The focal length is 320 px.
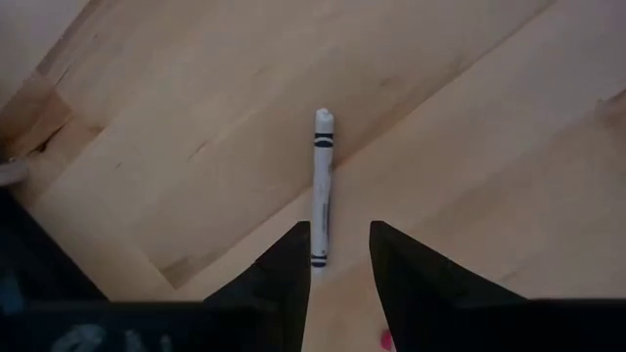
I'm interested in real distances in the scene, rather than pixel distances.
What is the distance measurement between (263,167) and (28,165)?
5.54 inches

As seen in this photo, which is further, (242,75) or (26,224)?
(26,224)

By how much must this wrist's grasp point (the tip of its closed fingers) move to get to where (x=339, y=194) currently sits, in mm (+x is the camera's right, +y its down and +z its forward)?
(2, -11, 48)

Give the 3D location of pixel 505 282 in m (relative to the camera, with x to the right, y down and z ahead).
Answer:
(0.094, 0.051, 0.156)

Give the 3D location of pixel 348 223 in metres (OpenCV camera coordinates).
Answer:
(0.017, 0.023, 0.161)

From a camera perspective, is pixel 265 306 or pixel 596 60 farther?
pixel 596 60

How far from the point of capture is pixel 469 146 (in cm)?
14.3

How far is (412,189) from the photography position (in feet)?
0.498

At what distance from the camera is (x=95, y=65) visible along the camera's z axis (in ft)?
0.527

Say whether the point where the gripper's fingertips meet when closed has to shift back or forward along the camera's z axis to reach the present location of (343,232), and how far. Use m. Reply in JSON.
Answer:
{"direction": "forward", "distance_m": 0.053}

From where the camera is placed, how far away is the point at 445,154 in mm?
146

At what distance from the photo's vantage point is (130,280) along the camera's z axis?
190mm

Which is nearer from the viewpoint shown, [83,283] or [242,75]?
[242,75]

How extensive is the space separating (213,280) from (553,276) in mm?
176

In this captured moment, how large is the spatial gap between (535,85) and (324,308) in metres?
0.148

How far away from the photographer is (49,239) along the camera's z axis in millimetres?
190

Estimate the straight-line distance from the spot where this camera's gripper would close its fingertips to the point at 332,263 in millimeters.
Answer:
64

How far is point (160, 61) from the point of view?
15.5 cm

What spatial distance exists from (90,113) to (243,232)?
0.338 feet

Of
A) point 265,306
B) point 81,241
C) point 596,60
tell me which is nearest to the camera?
point 265,306

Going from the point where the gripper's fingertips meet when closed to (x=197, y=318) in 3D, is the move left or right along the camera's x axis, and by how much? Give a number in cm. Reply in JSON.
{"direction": "left", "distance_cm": 2.3}

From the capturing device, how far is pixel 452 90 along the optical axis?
0.139 m

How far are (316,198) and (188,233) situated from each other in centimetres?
7.6

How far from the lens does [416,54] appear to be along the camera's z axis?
0.138 m

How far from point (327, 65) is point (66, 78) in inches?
5.44

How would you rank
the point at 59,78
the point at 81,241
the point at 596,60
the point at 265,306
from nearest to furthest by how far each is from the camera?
the point at 265,306
the point at 596,60
the point at 59,78
the point at 81,241

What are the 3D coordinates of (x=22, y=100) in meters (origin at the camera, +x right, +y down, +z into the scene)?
(-0.160, -0.043, 0.172)
